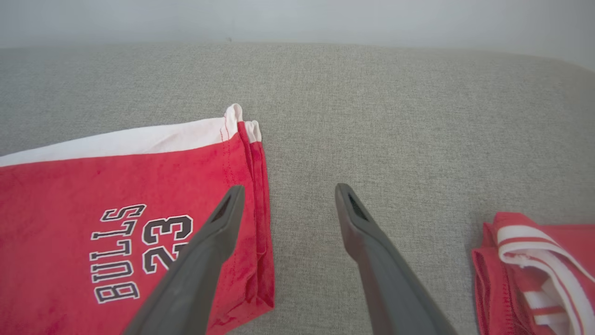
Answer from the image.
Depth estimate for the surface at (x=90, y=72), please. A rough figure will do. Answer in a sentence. The distance between the lens and the surface at (x=90, y=72) is 25 cm.
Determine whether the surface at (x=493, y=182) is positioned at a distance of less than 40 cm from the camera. yep
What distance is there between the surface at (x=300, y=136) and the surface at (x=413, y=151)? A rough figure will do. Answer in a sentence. In the real scene, the surface at (x=300, y=136) and the surface at (x=413, y=151) are separated by 9 cm, point to point.
